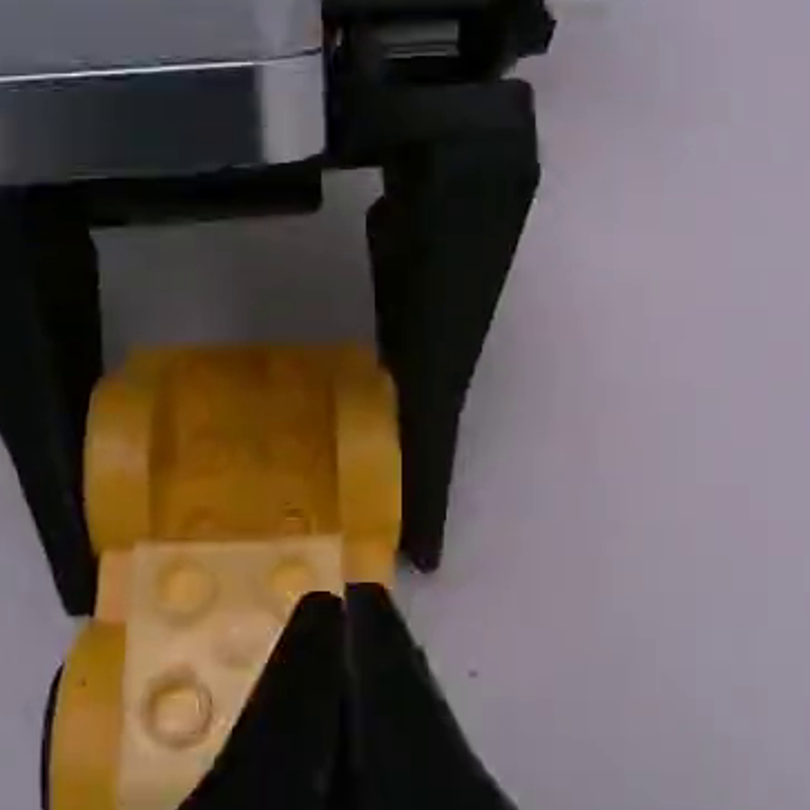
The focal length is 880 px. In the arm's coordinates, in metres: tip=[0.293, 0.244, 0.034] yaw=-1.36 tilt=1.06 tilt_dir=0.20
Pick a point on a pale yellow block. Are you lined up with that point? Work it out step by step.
Pale yellow block: pixel (186, 666)
Spot straight below the gripper: (344, 749)
Offset right in the picture: about -0.024 m
Offset up in the picture: about 0.007 m
Picture right, in the arm's axes = (cos(yaw), sin(yaw)) = (cos(-1.36), sin(-1.36)) = (0.209, -0.978)
Picture up, in the arm's axes = (-sin(yaw), cos(yaw)) = (0.978, 0.209)
Move = offset right * picture right + offset up * picture up = -0.024 * (0.209, -0.978) + 0.007 * (0.978, 0.209) = (0.002, 0.025) m
New position = tip + move = (0.293, 0.244) + (0.002, 0.025) = (0.295, 0.269) m
Distance to move = sqrt(0.002^2 + 0.025^2) = 0.025 m
Lined up (within 0.02 m)? 0.025 >= 0.02, so no
